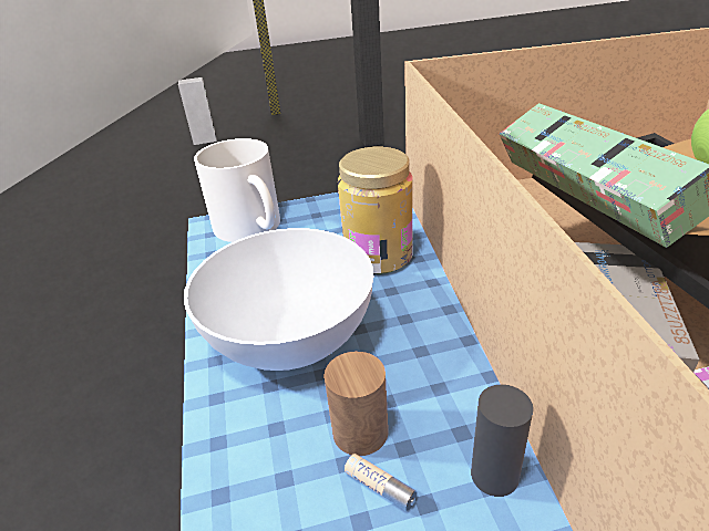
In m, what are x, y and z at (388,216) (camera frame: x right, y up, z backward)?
(0.033, 0.048, -0.508)

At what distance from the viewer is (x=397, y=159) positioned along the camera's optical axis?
51.0 cm

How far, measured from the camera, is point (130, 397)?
1.432 meters

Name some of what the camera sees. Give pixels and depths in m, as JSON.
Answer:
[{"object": "cylinder", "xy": [500, 439], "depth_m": 0.313}, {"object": "battery", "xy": [381, 481], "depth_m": 0.347}, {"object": "jar", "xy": [378, 205], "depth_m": 0.499}, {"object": "bowl", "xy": [280, 297], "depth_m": 0.518}]

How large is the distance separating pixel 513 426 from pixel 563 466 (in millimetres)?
54

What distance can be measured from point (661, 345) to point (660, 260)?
0.721 ft

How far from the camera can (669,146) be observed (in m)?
0.524

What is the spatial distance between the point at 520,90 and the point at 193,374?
486 millimetres

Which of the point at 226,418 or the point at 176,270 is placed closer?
the point at 226,418

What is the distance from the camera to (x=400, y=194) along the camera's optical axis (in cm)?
50.2

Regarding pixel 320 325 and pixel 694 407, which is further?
pixel 320 325

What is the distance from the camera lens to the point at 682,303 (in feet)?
1.582

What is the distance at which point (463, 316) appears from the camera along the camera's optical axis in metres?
0.492

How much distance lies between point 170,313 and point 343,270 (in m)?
1.359

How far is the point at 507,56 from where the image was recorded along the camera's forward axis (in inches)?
23.73

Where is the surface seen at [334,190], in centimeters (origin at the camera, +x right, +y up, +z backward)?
(-9.1, 33.2, -233.3)

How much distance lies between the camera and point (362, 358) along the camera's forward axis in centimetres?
36.9

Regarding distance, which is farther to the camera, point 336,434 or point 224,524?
point 336,434
